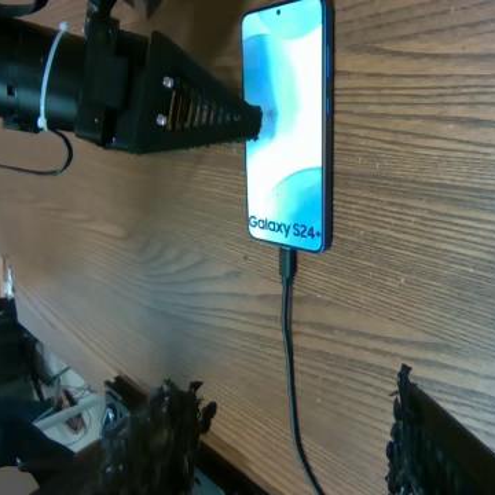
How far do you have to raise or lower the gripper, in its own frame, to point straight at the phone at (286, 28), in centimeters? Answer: Go 7.9 centimeters up.
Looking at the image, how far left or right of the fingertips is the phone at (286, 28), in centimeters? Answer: About 1.0 centimeters left, I think.
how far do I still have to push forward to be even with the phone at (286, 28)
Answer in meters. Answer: Something like 0.239 meters.
